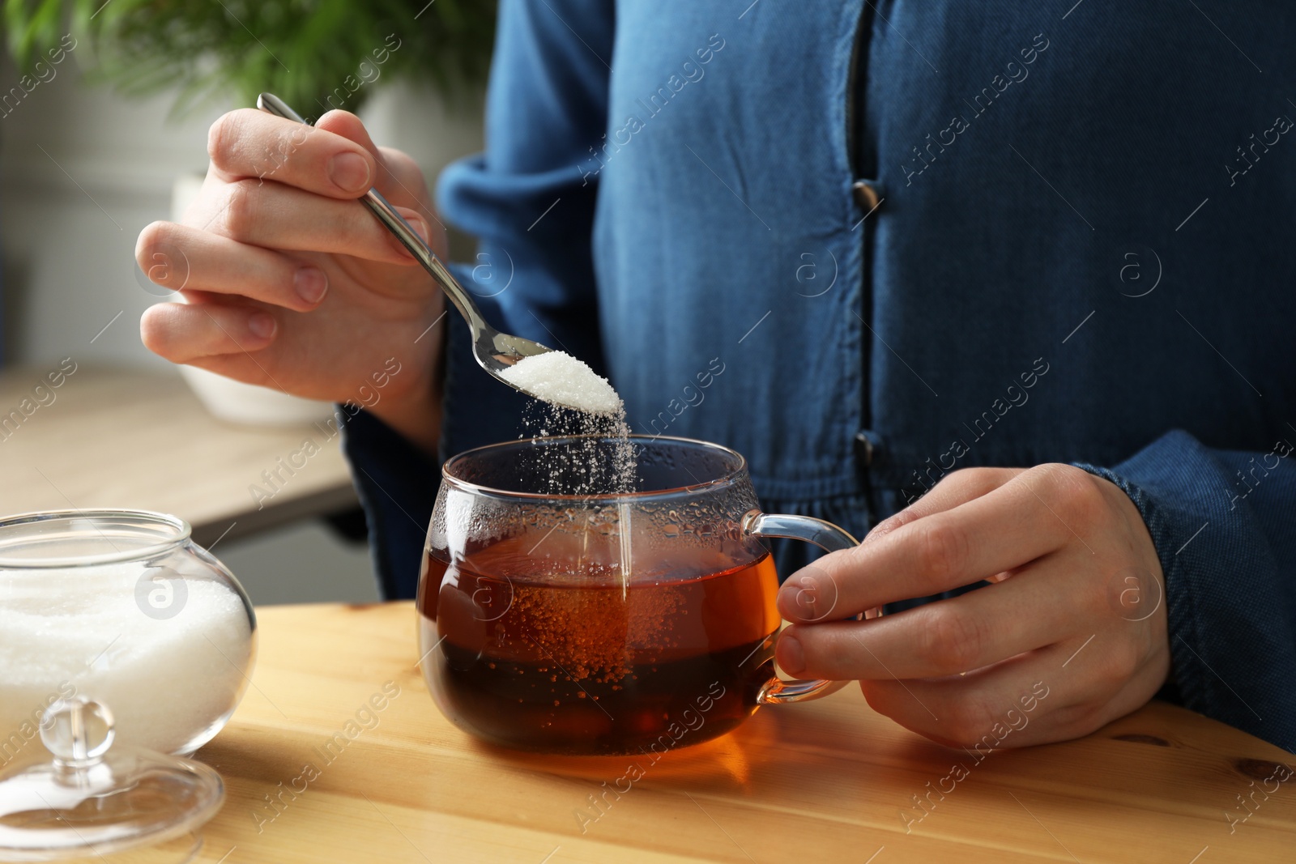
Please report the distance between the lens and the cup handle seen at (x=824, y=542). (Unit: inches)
roughly 18.6 inches
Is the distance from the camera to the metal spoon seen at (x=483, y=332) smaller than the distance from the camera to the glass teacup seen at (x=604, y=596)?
no
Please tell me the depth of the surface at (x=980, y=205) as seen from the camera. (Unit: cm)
roughly 60.7 centimeters
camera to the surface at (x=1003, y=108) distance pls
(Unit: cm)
roughly 59.8 centimeters
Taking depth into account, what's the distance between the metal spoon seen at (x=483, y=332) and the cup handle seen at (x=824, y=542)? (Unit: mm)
roughly 151 millimeters
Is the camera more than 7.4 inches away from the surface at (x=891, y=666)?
yes
